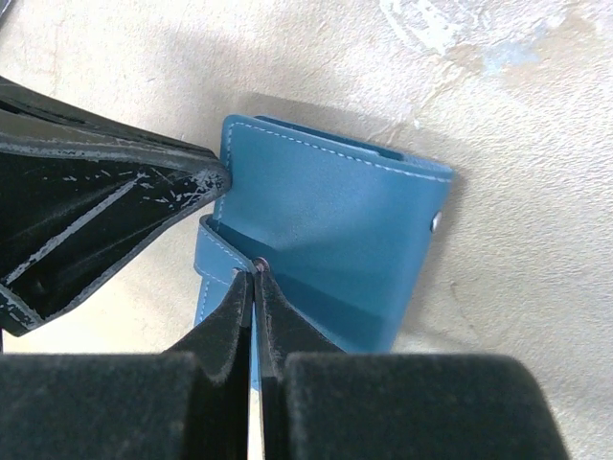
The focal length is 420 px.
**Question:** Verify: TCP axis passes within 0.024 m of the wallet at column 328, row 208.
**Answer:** No.

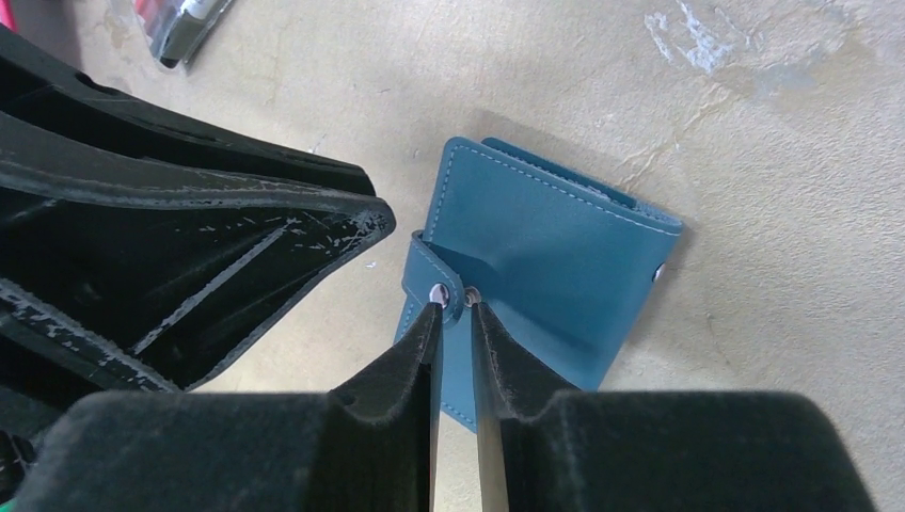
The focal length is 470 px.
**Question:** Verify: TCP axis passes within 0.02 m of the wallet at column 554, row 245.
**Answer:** No.

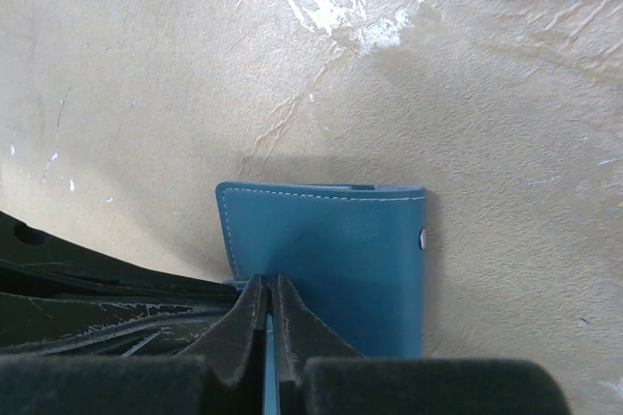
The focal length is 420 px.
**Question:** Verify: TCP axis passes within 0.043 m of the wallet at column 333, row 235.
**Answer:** Yes.

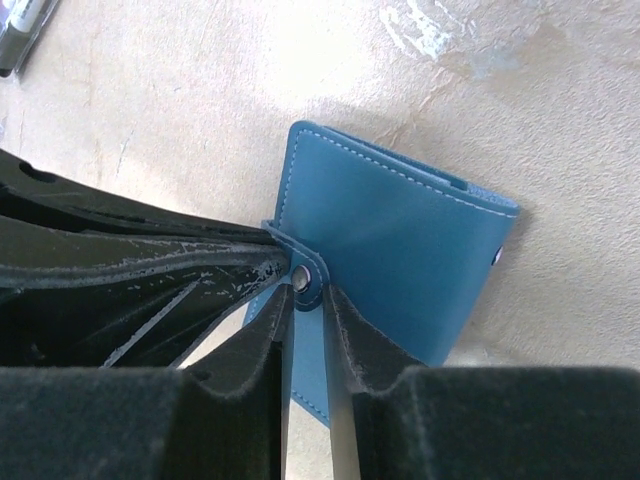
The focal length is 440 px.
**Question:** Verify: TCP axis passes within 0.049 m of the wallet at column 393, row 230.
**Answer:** Yes.

